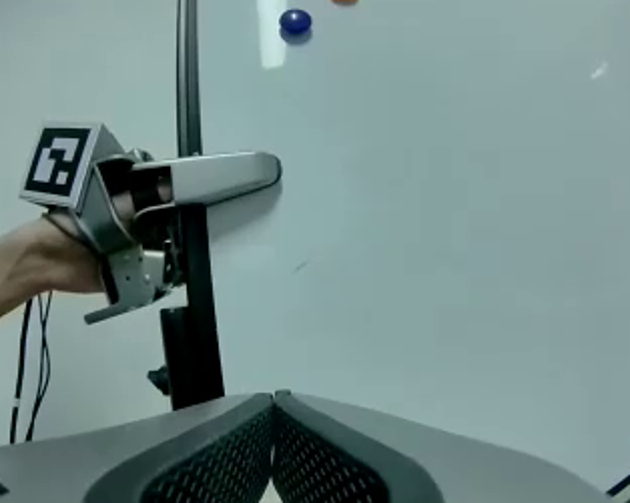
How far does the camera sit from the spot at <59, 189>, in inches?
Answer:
6.6 in
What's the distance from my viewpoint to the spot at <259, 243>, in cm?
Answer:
21.5 cm
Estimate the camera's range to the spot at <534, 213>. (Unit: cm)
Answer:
24.6 cm
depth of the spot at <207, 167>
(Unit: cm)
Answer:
19.8 cm
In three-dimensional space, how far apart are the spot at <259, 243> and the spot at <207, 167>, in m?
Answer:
0.066 m
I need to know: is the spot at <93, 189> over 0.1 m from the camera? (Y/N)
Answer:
Y
